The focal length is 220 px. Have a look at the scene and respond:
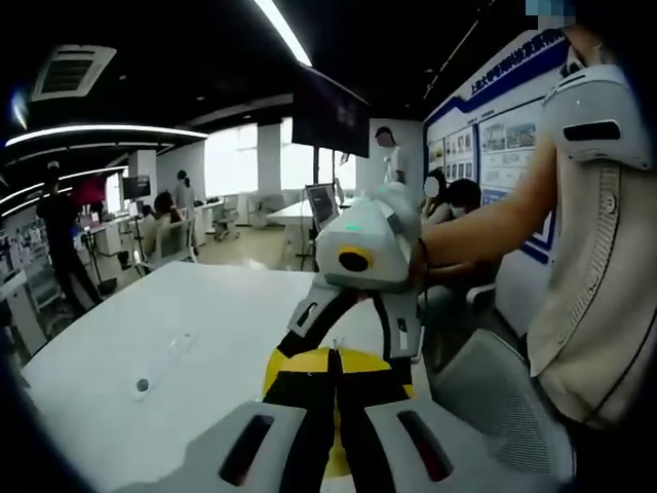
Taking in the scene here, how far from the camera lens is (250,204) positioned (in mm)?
4638

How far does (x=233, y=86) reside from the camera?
2.620 meters

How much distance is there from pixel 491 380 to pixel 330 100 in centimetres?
105.8

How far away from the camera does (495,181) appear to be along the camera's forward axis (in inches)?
63.15

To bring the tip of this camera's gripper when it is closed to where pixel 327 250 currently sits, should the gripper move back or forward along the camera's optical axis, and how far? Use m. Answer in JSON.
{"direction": "forward", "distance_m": 0.038}

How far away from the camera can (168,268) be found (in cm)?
89.8

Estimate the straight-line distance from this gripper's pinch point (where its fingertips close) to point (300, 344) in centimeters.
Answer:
6.9

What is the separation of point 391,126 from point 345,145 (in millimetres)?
3829

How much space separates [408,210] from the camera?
161 millimetres

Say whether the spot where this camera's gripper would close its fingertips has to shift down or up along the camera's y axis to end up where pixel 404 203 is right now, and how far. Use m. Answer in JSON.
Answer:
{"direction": "up", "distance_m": 0.085}

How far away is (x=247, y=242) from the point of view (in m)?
3.902

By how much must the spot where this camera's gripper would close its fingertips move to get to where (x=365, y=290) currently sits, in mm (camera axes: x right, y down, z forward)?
(32, -12, 64)

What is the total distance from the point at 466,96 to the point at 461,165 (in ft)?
3.143

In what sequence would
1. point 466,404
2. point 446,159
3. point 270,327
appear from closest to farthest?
point 466,404, point 270,327, point 446,159

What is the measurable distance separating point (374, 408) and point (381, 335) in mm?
507

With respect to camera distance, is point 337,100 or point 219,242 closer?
point 337,100

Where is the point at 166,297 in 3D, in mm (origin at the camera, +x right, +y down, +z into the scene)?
(-637, 193, 637)

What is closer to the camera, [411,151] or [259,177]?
[411,151]

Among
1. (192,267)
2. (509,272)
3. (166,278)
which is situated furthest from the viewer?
(509,272)

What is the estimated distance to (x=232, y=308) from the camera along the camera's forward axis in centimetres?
62.0

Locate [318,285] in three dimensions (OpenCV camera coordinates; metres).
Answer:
(-0.013, 0.035, 0.200)

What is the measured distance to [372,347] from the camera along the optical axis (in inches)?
18.65

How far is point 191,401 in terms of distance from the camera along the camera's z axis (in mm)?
279

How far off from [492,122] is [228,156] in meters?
5.346

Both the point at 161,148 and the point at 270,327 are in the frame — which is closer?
the point at 270,327

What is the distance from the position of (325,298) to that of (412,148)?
4.686 metres

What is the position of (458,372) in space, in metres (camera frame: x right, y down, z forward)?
(0.227, 0.226, 0.296)
